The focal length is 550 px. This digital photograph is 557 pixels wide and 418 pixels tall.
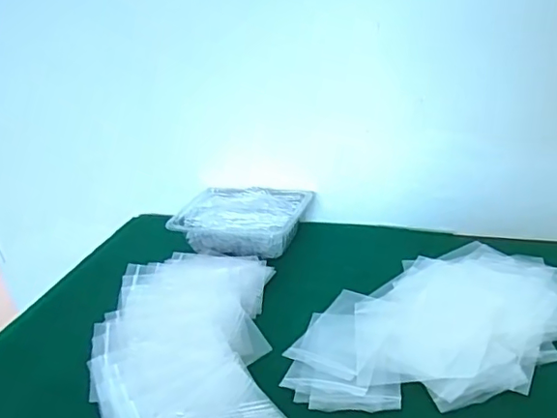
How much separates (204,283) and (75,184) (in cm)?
57.1

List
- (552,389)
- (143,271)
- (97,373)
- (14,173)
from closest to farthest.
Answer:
1. (552,389)
2. (97,373)
3. (143,271)
4. (14,173)

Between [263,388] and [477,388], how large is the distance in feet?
0.62

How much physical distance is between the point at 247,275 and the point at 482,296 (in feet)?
0.84

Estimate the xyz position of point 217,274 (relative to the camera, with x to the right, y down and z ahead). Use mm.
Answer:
(-69, 73, 614)

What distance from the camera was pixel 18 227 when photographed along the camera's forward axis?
1063mm

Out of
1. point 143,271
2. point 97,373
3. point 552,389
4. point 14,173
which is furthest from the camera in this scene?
point 14,173

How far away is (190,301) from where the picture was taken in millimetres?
596

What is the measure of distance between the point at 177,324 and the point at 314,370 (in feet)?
0.50

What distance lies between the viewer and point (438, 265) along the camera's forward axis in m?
0.63

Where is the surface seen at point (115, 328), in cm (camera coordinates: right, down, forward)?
(-17.0, 12.5, 57.4)

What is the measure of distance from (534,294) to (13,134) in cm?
86.9

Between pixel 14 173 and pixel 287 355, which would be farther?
pixel 14 173

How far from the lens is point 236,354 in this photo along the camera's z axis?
1.783 feet

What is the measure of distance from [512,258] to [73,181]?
2.629 feet

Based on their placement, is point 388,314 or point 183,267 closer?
point 388,314

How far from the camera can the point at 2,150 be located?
983mm

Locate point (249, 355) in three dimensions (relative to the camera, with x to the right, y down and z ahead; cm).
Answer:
(-2.8, 14.5, 54.6)

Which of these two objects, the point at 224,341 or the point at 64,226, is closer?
the point at 224,341

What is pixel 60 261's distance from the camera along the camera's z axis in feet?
3.68

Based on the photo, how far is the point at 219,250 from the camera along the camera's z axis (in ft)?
2.44

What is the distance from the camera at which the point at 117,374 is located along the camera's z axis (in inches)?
20.74

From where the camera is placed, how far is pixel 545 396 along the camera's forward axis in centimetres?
47.2
